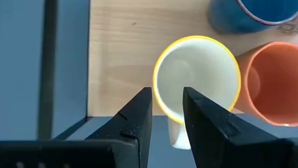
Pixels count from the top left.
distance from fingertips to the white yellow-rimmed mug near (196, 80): 0.180m.
